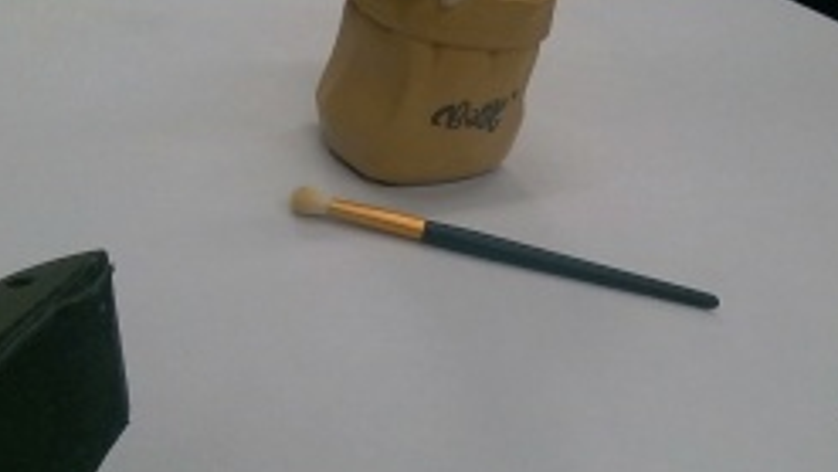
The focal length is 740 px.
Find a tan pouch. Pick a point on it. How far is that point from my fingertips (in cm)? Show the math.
Where the fingertips would meet: at (475, 281), depth ≈ 11.2 cm
Tan pouch: at (432, 66), depth ≈ 26.0 cm
Forward = object depth - fingertip depth = 26.0 - 11.2 = 14.8 cm
Right of the fingertips ≈ -0.2 cm
Down from the fingertips ≈ -7.3 cm
Distance = √(forward² + right² + down²) = √(14.8² + (-0.2)² + (-7.3)²) = 16.5 cm
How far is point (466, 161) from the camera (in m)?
0.291
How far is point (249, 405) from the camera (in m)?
0.192
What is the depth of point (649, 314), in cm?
25.7
